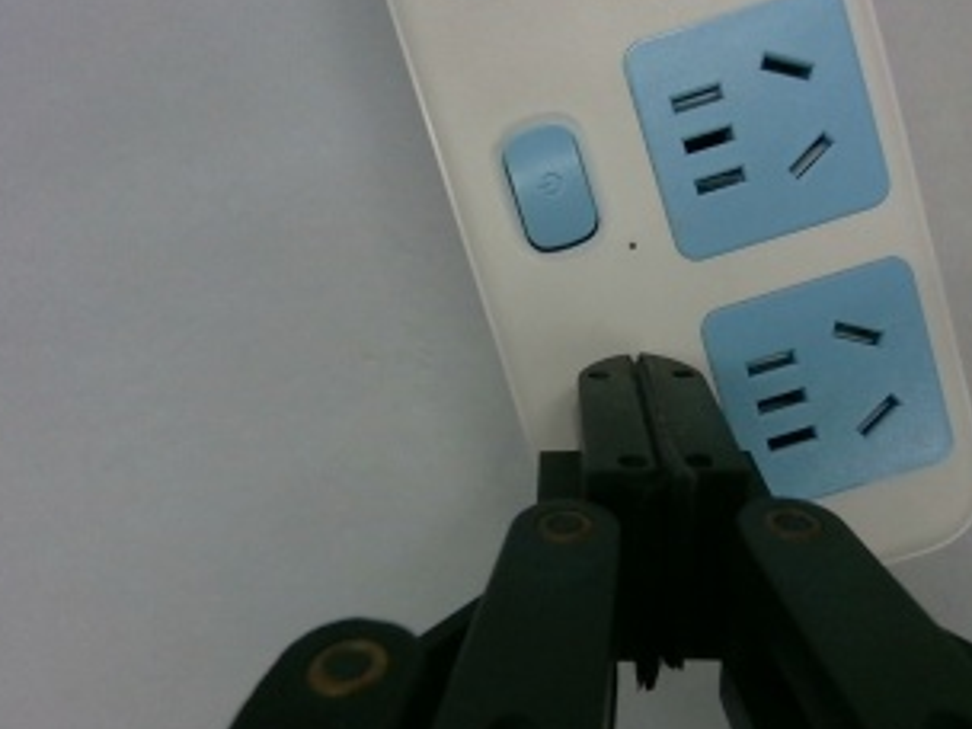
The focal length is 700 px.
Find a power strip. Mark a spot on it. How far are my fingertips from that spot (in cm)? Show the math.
Where the fingertips would meet: at (638, 410), depth ≈ 11.4 cm
Power strip: at (733, 222), depth ≈ 10.5 cm
Ahead = object depth - fingertip depth = 10.5 - 11.4 = -0.9 cm
Right of the fingertips ≈ 1.4 cm
Down from the fingertips ≈ -2.9 cm
Straight-line distance = √(ahead² + right² + down²) = √((-0.9)² + 1.4² + (-2.9)²) = 3.3 cm
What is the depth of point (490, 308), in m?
0.108
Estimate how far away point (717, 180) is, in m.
0.106
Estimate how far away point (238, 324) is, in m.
0.136
